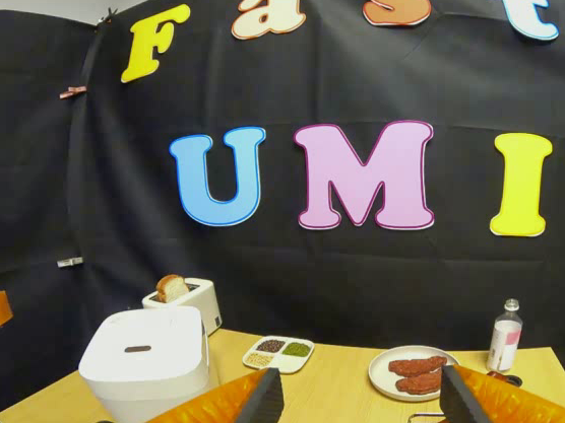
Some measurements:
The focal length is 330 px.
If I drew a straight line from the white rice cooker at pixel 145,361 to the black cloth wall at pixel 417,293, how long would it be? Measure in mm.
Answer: 665 mm
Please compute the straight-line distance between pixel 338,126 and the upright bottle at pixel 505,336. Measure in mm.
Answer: 673 mm
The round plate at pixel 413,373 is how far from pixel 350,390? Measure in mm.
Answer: 135 mm
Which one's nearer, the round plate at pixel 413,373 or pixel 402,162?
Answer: the round plate at pixel 413,373
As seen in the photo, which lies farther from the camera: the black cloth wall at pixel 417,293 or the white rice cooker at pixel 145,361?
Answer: the black cloth wall
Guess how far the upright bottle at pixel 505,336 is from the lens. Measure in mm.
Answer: 477 mm
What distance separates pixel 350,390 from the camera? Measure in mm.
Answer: 551 mm
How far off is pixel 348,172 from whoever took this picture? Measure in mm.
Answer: 800 mm
